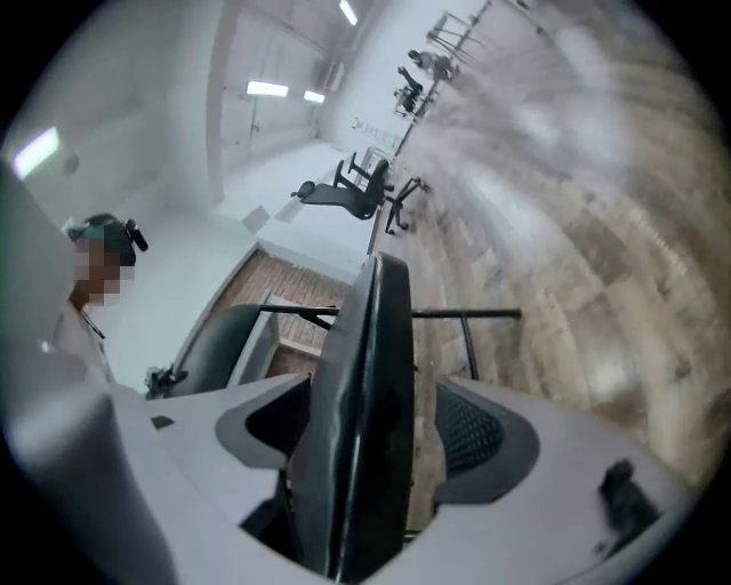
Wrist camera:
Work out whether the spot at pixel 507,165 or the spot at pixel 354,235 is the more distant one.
The spot at pixel 354,235.
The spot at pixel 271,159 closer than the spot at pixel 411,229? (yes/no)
No.
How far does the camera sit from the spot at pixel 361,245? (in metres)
2.75 meters.
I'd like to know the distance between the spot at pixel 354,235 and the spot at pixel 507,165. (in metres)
2.48 meters.
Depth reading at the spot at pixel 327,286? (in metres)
2.05 meters.
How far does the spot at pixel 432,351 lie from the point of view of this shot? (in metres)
0.65 meters.
